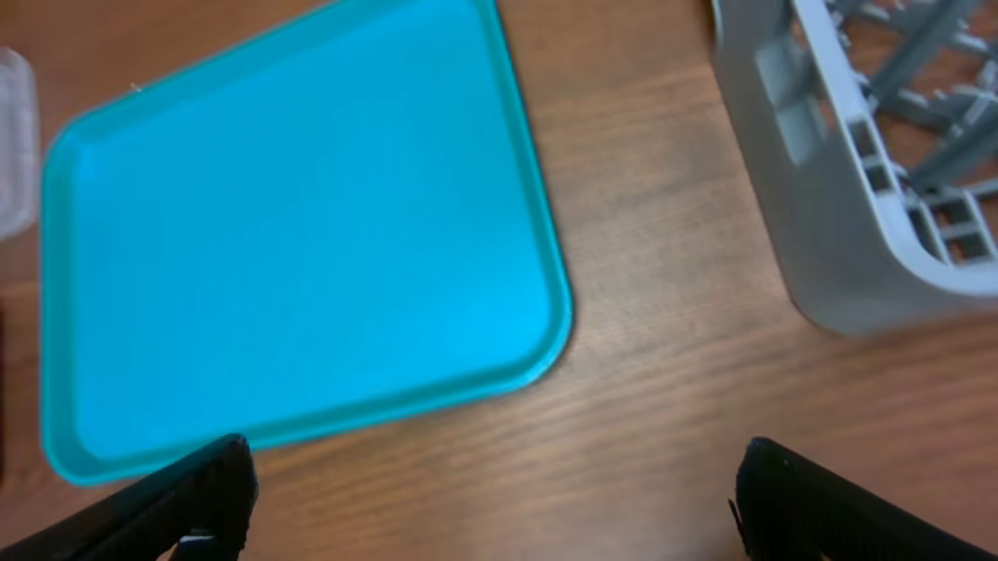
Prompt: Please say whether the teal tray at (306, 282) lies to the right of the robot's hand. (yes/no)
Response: no

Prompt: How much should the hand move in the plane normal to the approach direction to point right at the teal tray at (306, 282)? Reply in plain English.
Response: Move 5.3 inches left and 3.1 inches down.

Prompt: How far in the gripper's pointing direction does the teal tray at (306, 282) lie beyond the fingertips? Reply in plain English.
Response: 9.8 inches forward.

